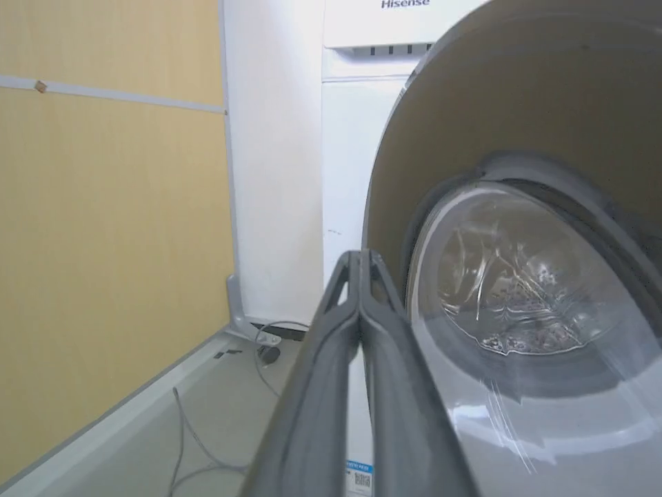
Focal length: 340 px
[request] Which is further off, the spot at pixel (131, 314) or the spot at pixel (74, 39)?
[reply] the spot at pixel (131, 314)
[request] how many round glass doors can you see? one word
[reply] One
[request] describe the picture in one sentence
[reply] A gripper points toward an open front-loading washing machine door, with a white Hisense appliance behind it and a wood-coloured panel on the left.
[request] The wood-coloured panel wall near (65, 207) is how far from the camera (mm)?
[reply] 694 mm
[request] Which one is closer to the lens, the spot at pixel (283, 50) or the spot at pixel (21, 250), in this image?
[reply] the spot at pixel (21, 250)
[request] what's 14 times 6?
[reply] It's 84
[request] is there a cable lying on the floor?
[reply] Yes, a thin grey cable is lying on the floor.
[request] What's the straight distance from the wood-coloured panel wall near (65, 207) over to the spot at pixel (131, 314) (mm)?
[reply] 290 mm
